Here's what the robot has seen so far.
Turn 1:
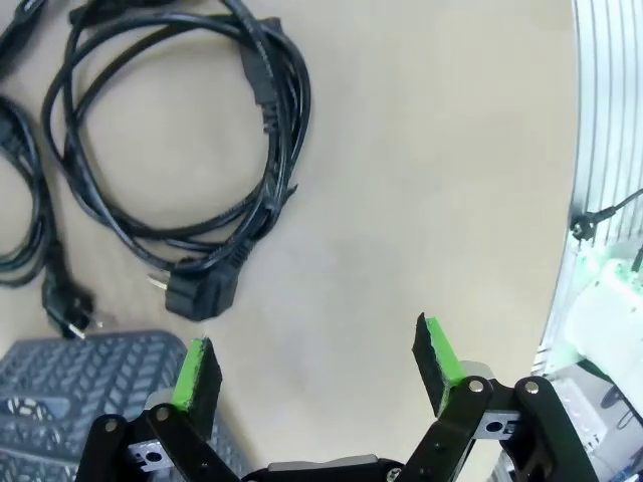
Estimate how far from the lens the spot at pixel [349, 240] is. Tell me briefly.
That's 229 mm.
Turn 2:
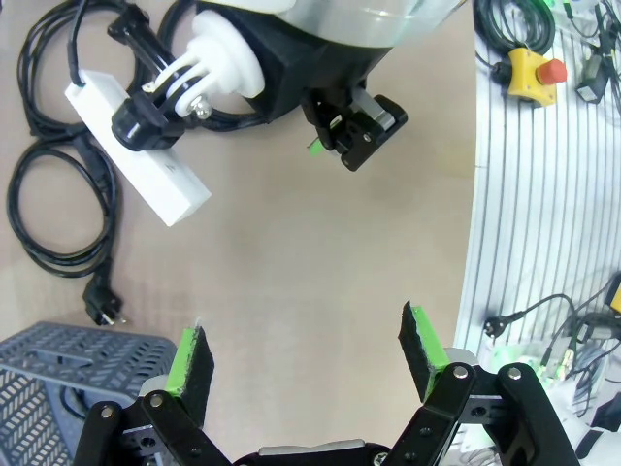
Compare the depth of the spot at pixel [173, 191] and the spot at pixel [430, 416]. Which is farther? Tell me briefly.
The spot at pixel [173, 191].
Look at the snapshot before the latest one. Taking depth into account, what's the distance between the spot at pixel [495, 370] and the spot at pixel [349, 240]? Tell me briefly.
I get 201 mm.
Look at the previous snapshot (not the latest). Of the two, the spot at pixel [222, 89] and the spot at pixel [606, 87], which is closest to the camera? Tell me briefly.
Should be the spot at pixel [222, 89].
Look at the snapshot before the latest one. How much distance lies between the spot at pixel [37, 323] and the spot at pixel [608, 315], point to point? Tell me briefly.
~660 mm
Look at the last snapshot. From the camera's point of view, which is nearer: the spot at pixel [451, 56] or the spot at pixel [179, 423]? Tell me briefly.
The spot at pixel [179, 423] is closer.
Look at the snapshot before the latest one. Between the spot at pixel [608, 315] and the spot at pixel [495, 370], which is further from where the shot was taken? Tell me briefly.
The more distant is the spot at pixel [608, 315].
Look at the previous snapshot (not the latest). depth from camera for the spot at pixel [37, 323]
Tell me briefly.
239 mm, roughly.
